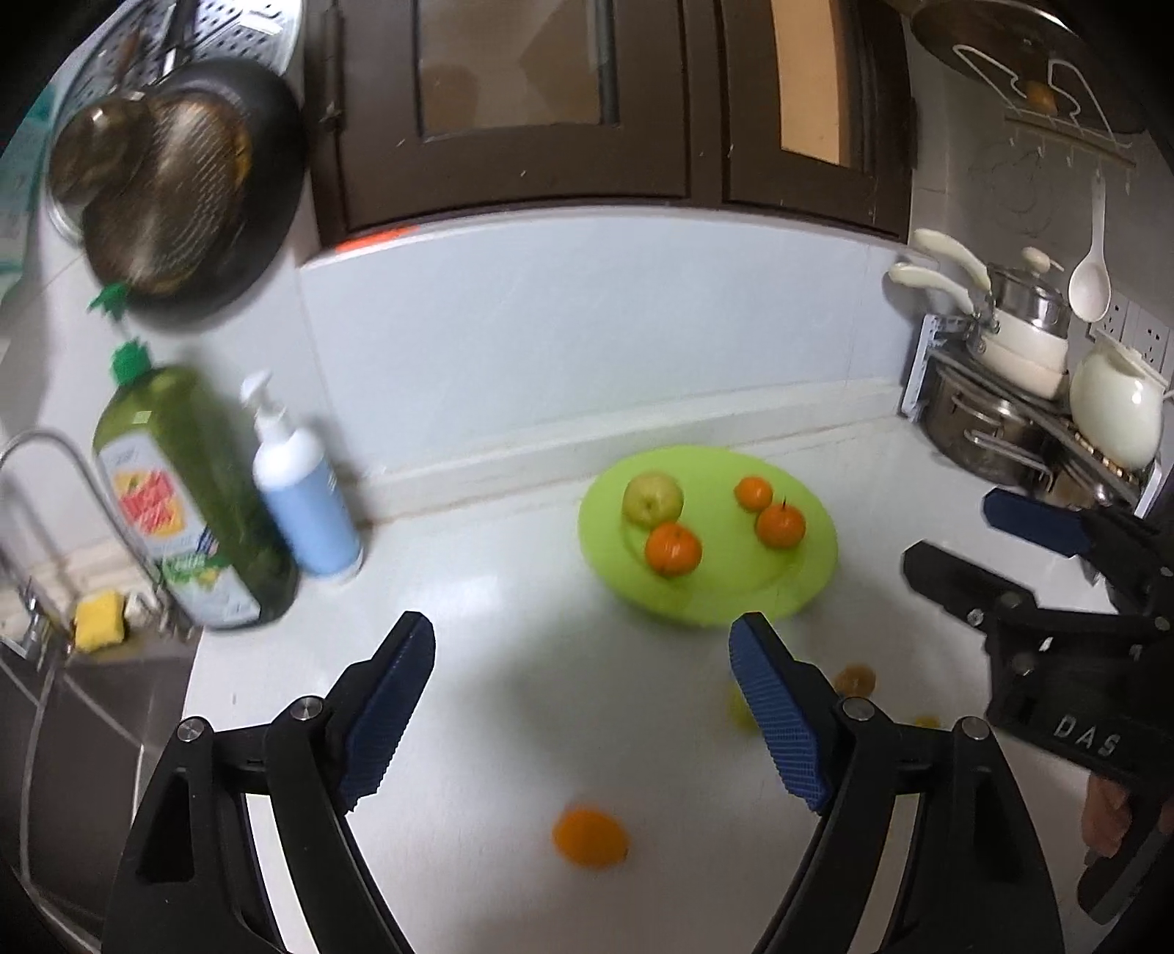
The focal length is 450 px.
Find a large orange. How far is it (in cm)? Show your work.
Position in the image: (674, 548)
Opposite edges: (644, 549), (701, 549)
Apparent size = 701 - 644 = 57 px
Real size ~ 4.3 cm
Distance from the camera = focal length * real size / apparent size = 450 * 4.3 / 57 = 33.9 cm
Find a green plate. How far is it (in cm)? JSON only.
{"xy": [739, 574], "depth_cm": 33.7}
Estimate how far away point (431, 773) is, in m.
0.225
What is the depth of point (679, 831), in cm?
19.4
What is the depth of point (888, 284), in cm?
43.5
